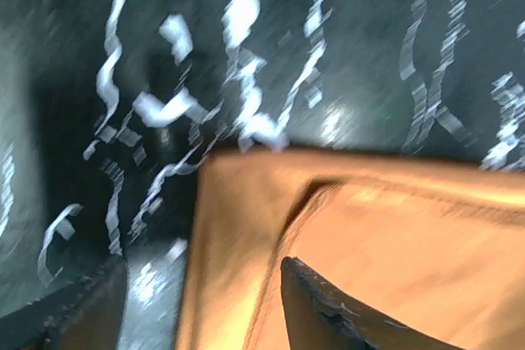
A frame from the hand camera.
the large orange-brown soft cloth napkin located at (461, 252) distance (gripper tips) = 110mm.
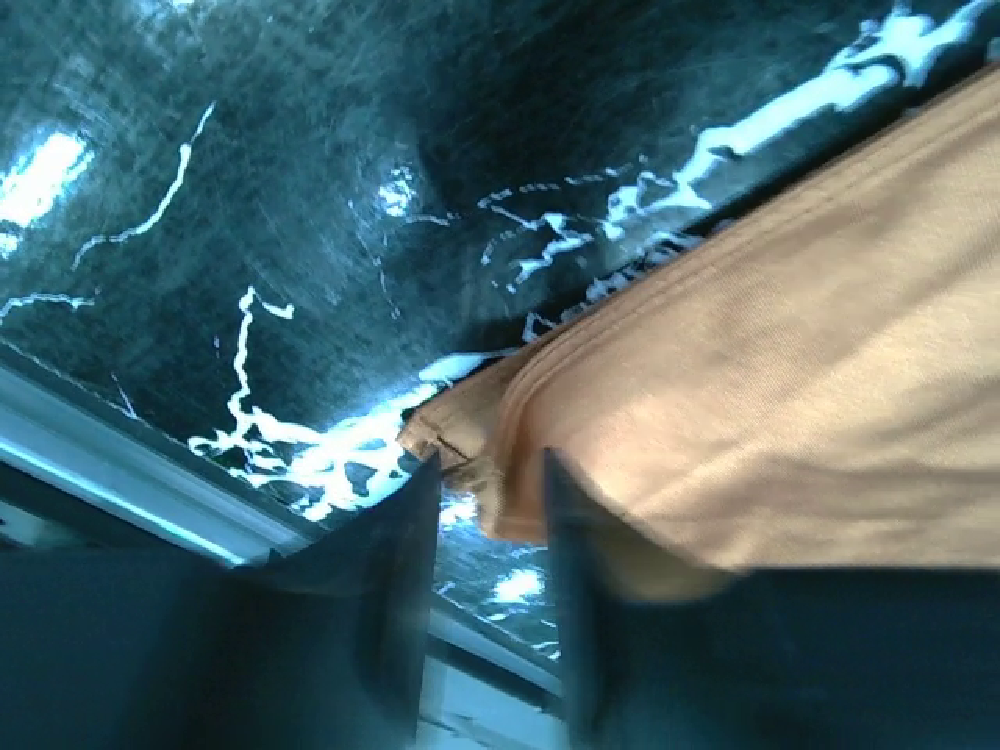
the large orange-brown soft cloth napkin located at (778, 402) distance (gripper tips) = 69mm.
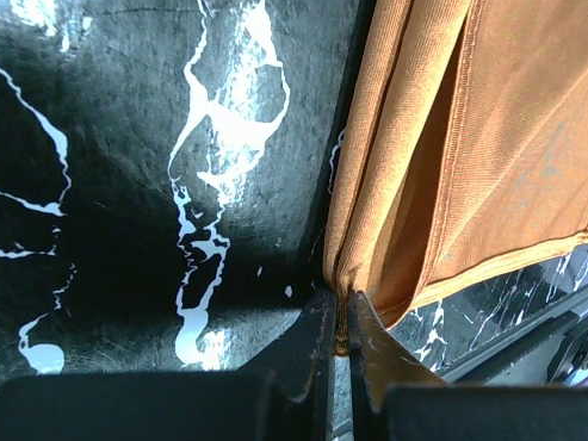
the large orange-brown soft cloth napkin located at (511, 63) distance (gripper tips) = 95mm.
